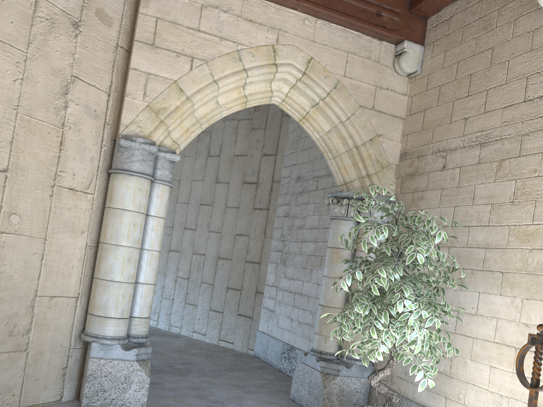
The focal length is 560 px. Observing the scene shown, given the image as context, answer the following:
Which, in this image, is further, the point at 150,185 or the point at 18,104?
the point at 150,185

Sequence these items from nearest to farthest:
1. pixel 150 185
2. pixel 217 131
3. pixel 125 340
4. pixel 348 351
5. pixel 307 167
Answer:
1. pixel 348 351
2. pixel 125 340
3. pixel 150 185
4. pixel 307 167
5. pixel 217 131

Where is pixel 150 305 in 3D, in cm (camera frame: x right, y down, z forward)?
(-83, 71, 386)

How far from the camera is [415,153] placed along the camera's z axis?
14.0 feet

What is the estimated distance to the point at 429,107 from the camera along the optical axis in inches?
166

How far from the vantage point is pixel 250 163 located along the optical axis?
721 centimetres

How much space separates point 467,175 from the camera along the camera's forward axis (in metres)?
3.66

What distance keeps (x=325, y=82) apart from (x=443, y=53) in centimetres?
88

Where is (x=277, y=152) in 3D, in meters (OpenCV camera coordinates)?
(0.08, -0.62, 6.95)

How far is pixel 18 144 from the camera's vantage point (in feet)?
10.5

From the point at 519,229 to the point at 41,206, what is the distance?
109 inches

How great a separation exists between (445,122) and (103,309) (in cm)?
265

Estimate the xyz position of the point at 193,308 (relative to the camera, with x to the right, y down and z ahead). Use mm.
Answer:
(-1031, 1393, 7398)

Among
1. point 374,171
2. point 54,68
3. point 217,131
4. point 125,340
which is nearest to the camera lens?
point 54,68

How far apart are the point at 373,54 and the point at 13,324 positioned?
3176mm

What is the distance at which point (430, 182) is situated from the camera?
4027 mm

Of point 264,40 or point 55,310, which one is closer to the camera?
point 55,310

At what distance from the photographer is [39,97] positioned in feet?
10.9

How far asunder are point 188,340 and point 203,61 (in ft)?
13.6

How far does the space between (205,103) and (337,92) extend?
1004 millimetres

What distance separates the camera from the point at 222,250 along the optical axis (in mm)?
7245

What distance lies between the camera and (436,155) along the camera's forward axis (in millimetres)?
4020

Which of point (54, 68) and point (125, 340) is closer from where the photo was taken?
point (54, 68)
